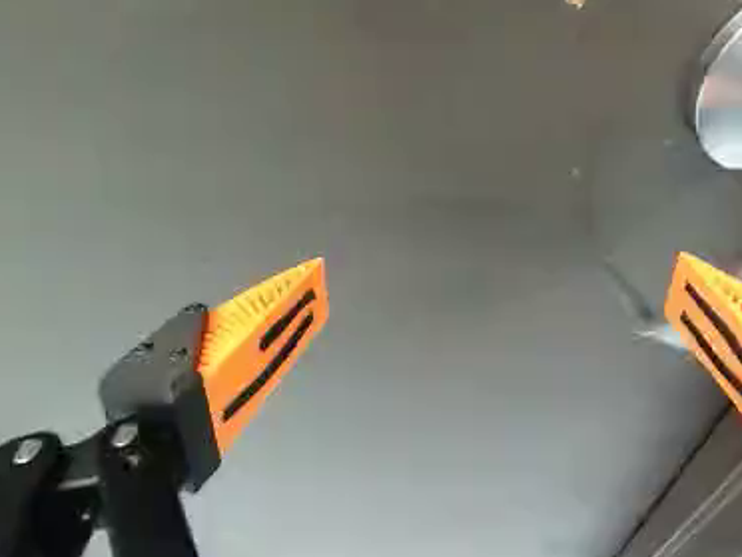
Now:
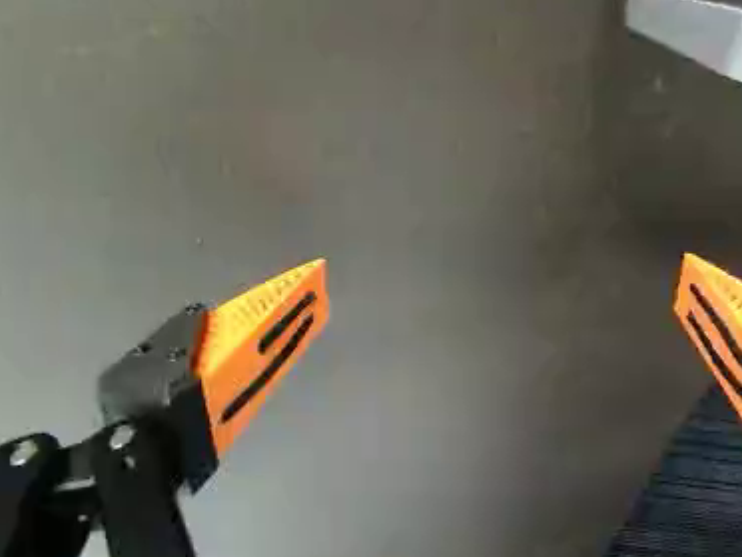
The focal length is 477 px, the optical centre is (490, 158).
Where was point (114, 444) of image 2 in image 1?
on the gripper
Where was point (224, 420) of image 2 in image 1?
on the gripper
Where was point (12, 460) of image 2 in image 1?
on the gripper
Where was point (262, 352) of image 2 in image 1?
on the gripper
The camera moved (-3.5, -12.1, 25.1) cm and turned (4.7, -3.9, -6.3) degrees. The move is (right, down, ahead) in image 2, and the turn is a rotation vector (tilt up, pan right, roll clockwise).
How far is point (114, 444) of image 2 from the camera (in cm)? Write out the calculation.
Same point in image 1: it moves with the camera, so can't triangulate
Estimated depth ≈ 9.9 cm
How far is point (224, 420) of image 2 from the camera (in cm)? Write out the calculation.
Same point in image 1: it moves with the camera, so can't triangulate
Estimated depth ≈ 12.6 cm
